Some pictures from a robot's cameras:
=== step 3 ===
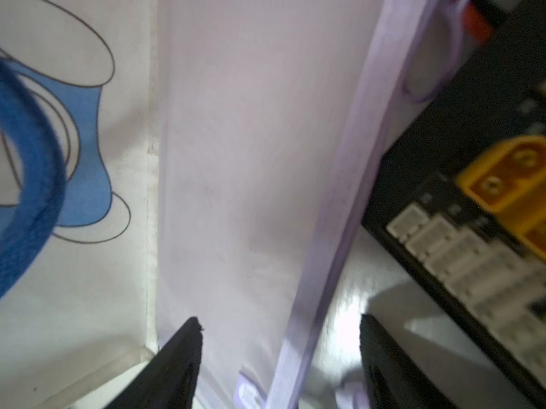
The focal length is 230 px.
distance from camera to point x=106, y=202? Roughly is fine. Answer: 147 millimetres
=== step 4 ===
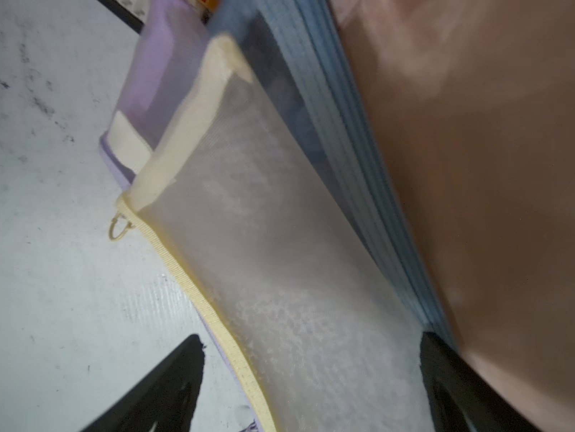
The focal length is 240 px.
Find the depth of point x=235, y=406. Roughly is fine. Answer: 185 millimetres
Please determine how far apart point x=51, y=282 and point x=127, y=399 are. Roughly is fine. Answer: 197 millimetres
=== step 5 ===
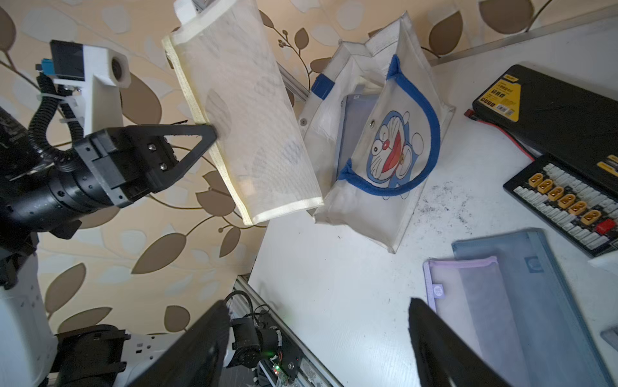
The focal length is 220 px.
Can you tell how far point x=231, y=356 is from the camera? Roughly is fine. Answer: 479 millimetres
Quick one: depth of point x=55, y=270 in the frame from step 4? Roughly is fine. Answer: 202 millimetres
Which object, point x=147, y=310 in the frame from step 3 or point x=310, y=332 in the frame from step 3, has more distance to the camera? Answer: point x=147, y=310 in the frame from step 3
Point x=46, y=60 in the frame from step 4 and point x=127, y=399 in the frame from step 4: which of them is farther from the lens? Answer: point x=46, y=60 in the frame from step 4
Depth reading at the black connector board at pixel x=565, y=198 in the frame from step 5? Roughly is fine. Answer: 291 millimetres
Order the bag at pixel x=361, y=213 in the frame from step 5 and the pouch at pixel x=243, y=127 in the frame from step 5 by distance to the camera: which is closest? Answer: the pouch
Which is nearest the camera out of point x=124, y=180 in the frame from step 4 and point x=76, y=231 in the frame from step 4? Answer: point x=124, y=180 in the frame from step 4
